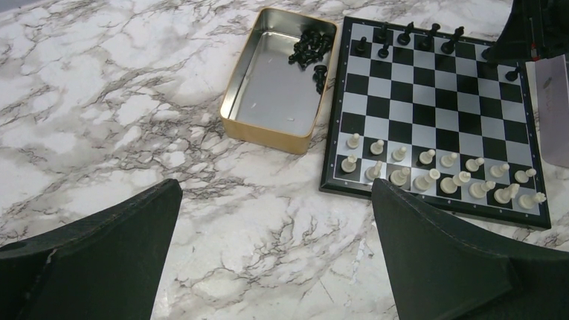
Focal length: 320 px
The gripper's remaining advance to be level with the gold tin at pixel [266, 132] is 18.1 cm.
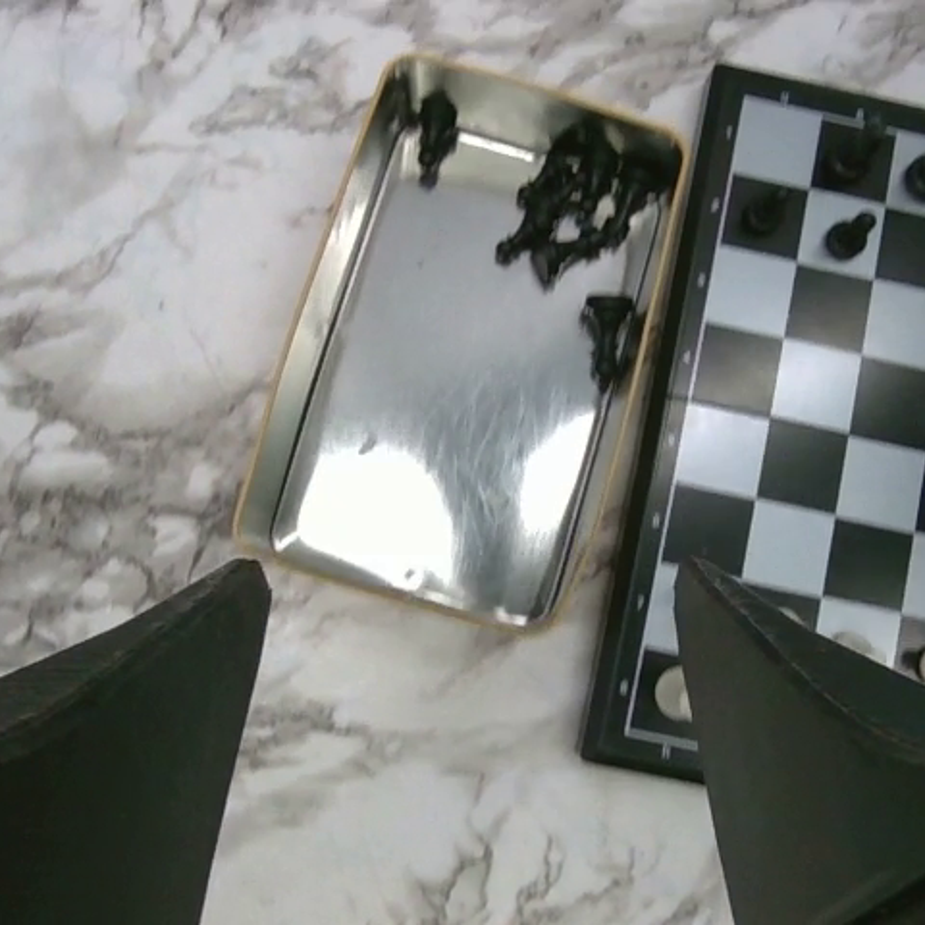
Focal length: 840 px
The gripper's remaining advance to be level with the shiny gold tin at pixel [436, 424] is 14.8 cm.
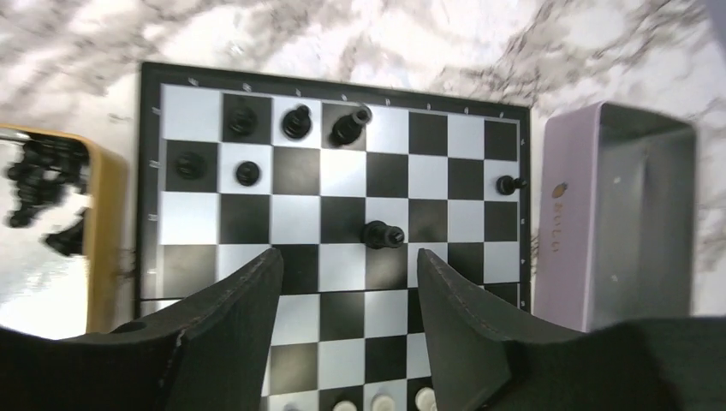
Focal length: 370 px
The gripper's remaining advance to be level with the gold tin at pixel [103, 232] is 3.5 cm.
